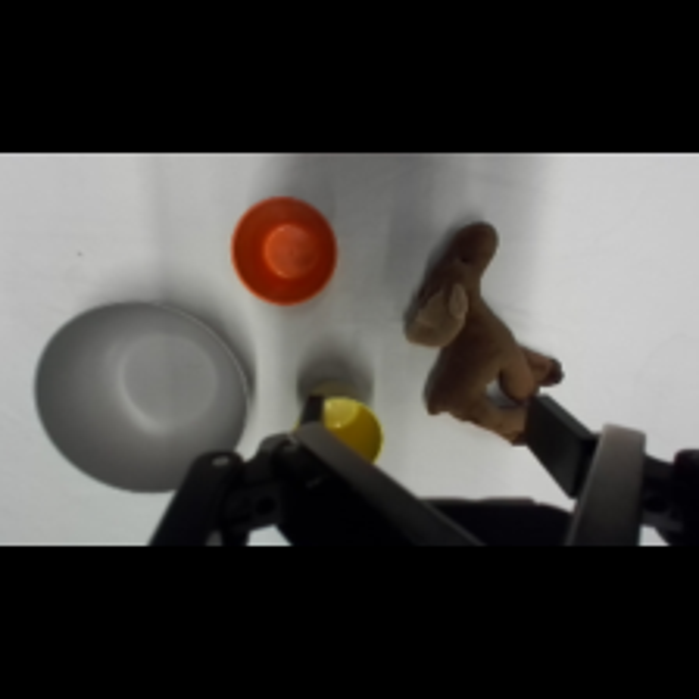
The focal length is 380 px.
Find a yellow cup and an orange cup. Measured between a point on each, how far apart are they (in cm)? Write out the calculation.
Yellow cup: at (351, 425), depth: about 38.9 cm
Orange cup: at (285, 251), depth: about 35.9 cm
Difference across the image: about 18.3 cm
Depth difference = 38.9 - 35.9 = 3.0 cm
Distance = sqrt(difference across the image^2 + depth difference^2) = sqrt(18.3^2 + 3.0^2) = 18.5 cm
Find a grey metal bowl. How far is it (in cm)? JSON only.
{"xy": [141, 394], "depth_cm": 38.0}
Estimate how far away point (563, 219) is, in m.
0.38
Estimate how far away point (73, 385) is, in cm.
34.3
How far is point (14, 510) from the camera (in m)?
0.40
